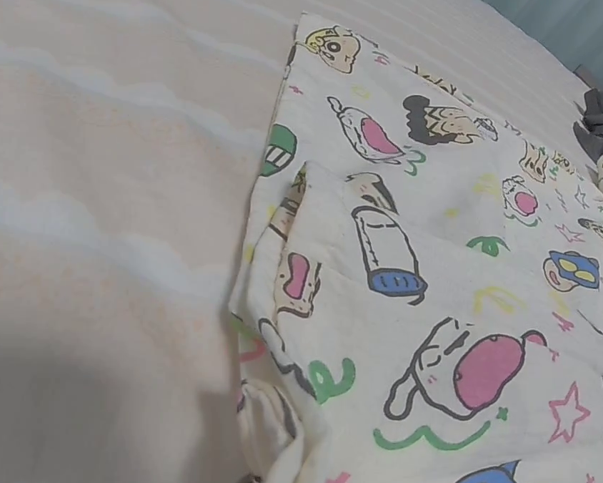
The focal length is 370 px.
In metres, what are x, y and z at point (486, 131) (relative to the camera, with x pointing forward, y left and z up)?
(0.274, -0.145, 0.088)

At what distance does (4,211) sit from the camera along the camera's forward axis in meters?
0.09

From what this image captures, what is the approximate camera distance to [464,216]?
173 millimetres

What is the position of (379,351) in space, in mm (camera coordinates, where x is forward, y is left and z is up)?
(103, -23, -31)

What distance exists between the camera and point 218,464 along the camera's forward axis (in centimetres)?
7.9

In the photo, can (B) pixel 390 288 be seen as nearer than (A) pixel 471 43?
Yes

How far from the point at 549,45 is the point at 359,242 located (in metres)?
1.99

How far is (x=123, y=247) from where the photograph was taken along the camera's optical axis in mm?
103

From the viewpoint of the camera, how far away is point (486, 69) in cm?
44.0

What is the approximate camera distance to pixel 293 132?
167mm

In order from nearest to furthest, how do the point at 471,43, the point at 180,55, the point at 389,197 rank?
the point at 389,197 < the point at 180,55 < the point at 471,43

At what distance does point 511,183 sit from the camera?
25.1cm

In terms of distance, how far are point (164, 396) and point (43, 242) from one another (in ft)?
0.19

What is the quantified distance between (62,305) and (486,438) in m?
0.14

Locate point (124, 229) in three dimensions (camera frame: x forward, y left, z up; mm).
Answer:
(107, 54, 5)

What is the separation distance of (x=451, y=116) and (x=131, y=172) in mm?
205

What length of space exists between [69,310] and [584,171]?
1.739 feet

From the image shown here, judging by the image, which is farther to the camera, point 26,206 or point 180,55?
point 180,55

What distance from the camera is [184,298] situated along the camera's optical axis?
10.1cm

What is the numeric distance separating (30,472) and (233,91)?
0.17m

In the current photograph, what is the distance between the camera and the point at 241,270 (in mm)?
109

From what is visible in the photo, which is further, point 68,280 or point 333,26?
point 333,26

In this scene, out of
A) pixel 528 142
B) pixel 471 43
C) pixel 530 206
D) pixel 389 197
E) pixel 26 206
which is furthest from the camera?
pixel 471 43
